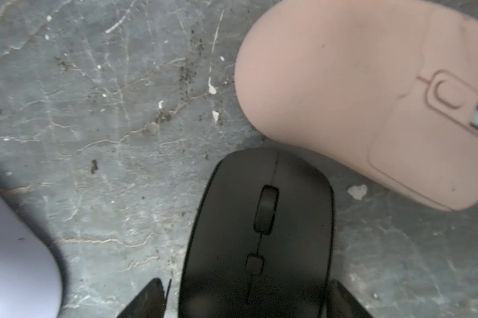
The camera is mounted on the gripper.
(1) right shift needed to reach the pale pink oval mouse at (x=377, y=80)? Reply YES or NO.
Solution: YES.
(2) How far is the black mouse at (x=258, y=254) from the end effector fingertips in mm?
Solution: 20 mm.
(3) by how far is the pale pink oval mouse at (x=377, y=80) above or below the gripper axis in the wrist cam image
Use mm.
Solution: Up: 78 mm.
(4) Along the direction of approach, how far does the pale pink oval mouse at (x=377, y=80) lie ahead of the tips in mm?
Solution: 11 mm.
